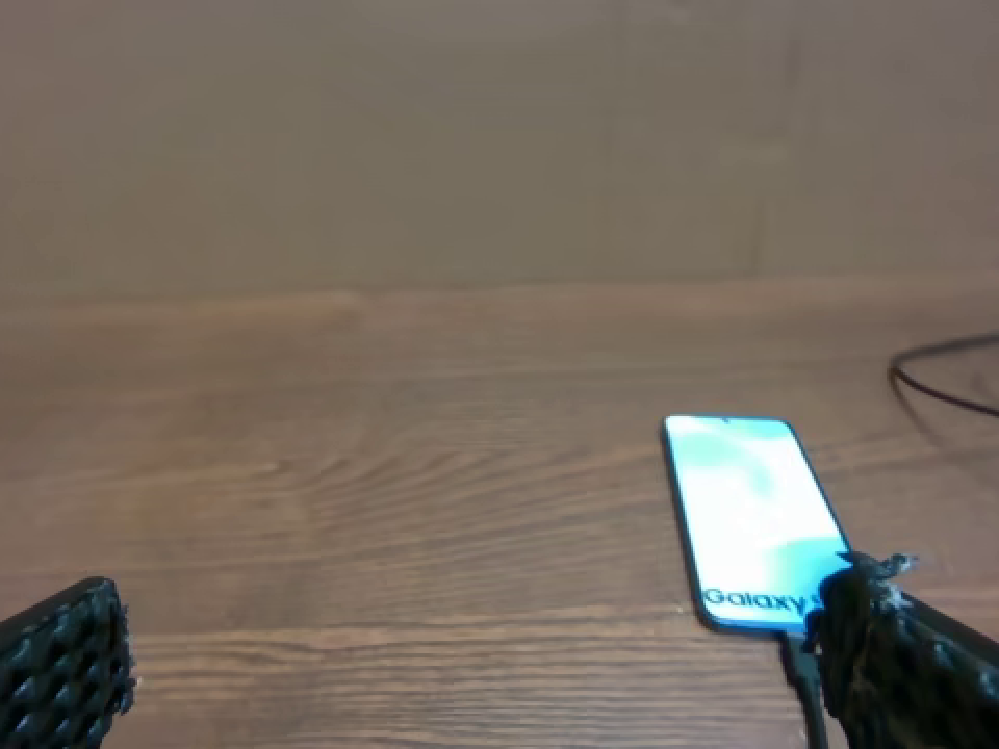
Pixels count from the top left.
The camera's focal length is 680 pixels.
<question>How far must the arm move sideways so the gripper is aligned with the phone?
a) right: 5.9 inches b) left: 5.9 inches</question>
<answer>a</answer>
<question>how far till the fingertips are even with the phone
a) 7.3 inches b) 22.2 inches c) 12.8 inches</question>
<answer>a</answer>
